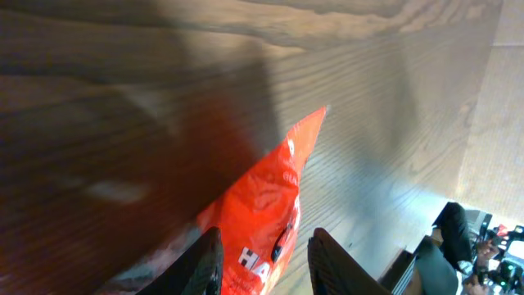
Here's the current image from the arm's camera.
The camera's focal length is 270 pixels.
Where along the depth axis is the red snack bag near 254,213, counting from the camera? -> approximately 12.0cm
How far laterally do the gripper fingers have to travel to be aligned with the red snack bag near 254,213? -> left by 0.4cm
